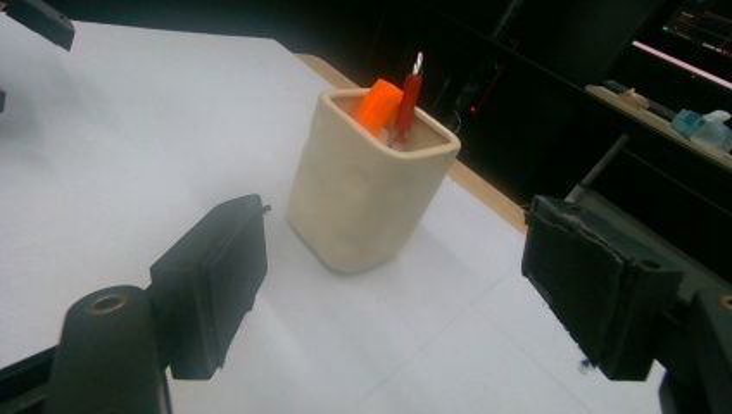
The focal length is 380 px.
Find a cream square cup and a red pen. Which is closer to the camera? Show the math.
Cream square cup: pixel (366, 185), depth ≈ 22.1 cm
Red pen: pixel (413, 81), depth ≈ 26.3 cm
Depths: 22.1 < 26.3
Closer to the camera: cream square cup
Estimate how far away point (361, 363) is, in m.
0.224
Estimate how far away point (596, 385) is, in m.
0.276
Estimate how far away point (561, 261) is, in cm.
8.6
